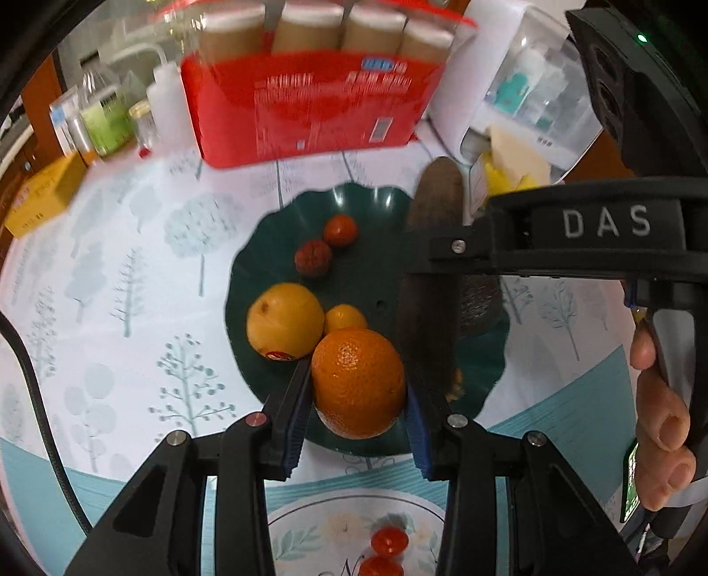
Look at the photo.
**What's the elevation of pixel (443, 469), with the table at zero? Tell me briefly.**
Pixel (443, 469) is 13.8 centimeters above the table.

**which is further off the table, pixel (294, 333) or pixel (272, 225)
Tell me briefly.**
The one that's higher is pixel (294, 333).

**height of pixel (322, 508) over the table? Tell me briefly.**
Relative to the table, the height of pixel (322, 508) is 0.0 centimeters.

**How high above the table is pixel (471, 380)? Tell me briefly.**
Measured up from the table, pixel (471, 380) is at 1.5 centimeters.

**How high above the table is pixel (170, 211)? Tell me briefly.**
Measured up from the table, pixel (170, 211) is at 0.0 centimeters.

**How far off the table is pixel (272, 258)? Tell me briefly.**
Pixel (272, 258) is 1.5 centimeters above the table.

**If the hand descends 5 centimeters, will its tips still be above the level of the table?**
yep

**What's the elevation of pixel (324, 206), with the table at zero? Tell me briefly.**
Relative to the table, the height of pixel (324, 206) is 1.9 centimeters.

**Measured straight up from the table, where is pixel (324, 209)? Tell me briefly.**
Measured up from the table, pixel (324, 209) is at 1.8 centimeters.

